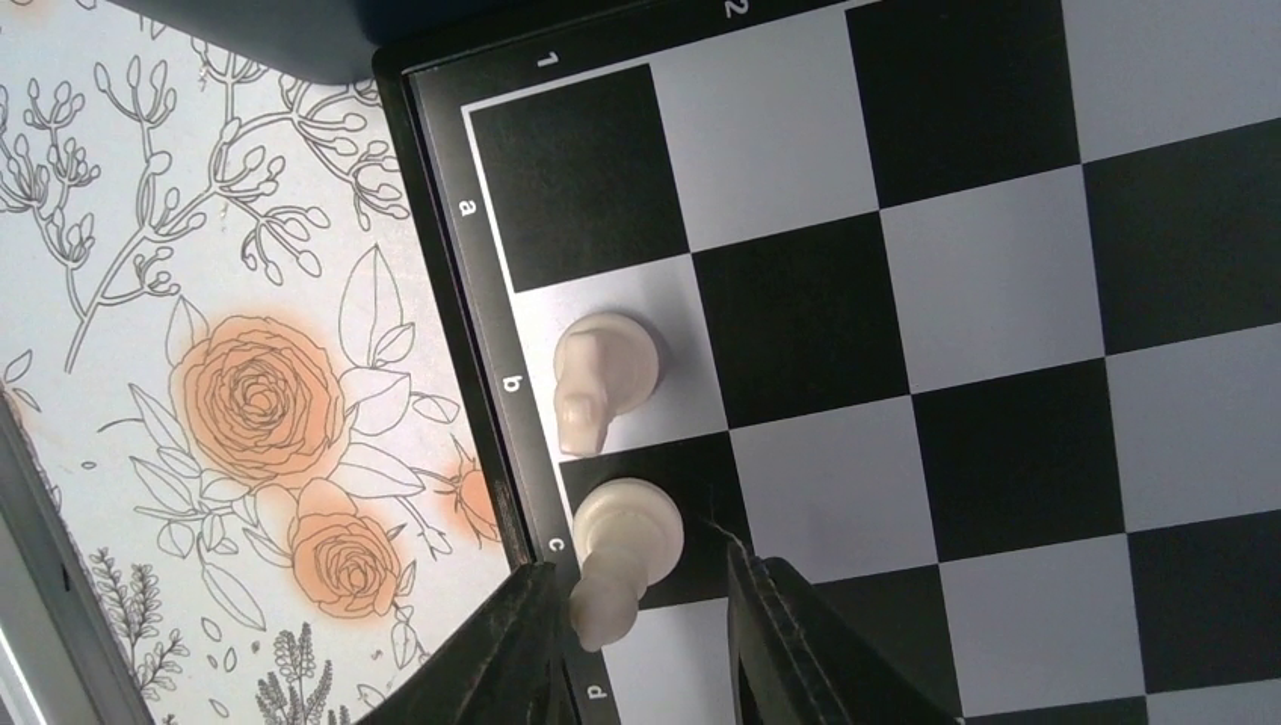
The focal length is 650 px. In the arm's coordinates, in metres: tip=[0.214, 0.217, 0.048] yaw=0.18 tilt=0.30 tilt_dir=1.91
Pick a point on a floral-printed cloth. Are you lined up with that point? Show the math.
Floral-printed cloth: at (228, 381)
Going straight down, the gripper lands at: (657, 591)
Error right in the image ~ -0.097 m
Error up in the image ~ 0.026 m
Image right, in the arm's axes = (cos(yaw), sin(yaw)) = (cos(0.18), sin(0.18)) = (0.984, 0.179)
Image up, in the arm's axes = (-sin(yaw), cos(yaw)) = (-0.179, 0.984)
Move = error right * image right + error up * image up = -0.097 * (0.984, 0.179) + 0.026 * (-0.179, 0.984) = (-0.100, 0.008) m
Goal = tip + move = (0.214, 0.217) + (-0.100, 0.008) = (0.114, 0.225) m
Length of the move = sqrt((-0.100)**2 + 0.008**2) = 0.100 m
Lined up (within 0.02 m)? 0.100 >= 0.02, so no
